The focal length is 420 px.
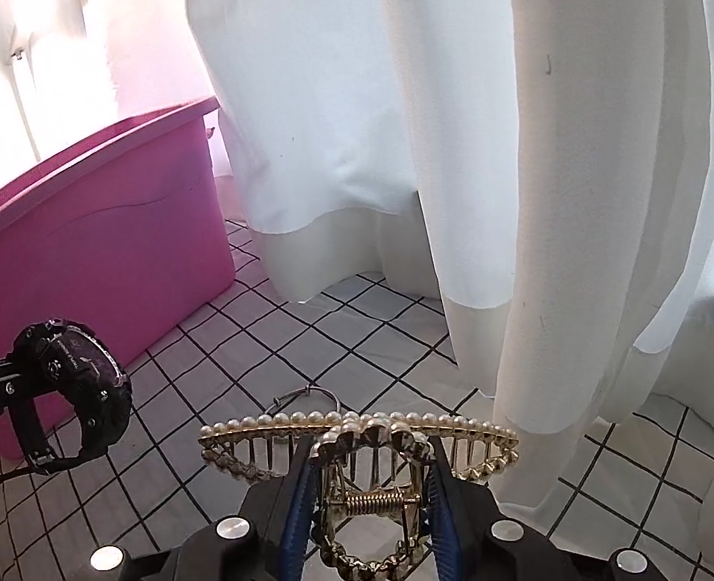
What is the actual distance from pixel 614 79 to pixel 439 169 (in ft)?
0.390

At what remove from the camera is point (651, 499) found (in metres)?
0.175

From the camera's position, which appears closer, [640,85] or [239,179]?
[640,85]

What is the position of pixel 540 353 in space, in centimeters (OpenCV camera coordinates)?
(6.4, 2.0, 13.5)

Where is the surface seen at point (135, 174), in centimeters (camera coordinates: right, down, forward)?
(-16.8, -9.4, 28.1)

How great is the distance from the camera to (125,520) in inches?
8.31

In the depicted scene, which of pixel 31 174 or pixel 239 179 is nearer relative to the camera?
pixel 239 179

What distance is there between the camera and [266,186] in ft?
1.061

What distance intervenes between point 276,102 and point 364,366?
21.0 cm

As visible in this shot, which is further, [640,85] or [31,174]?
[31,174]

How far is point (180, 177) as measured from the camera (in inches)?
12.45

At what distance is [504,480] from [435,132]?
0.569ft

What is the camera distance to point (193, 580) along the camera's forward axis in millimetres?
56

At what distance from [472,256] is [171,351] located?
0.886 ft

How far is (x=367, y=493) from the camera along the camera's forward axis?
10.6 centimetres

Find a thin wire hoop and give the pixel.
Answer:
[309, 398]

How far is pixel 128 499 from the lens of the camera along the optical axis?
0.224 meters

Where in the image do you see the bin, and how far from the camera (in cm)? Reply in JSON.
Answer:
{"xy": [95, 231], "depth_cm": 27.0}

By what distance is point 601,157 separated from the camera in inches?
3.62
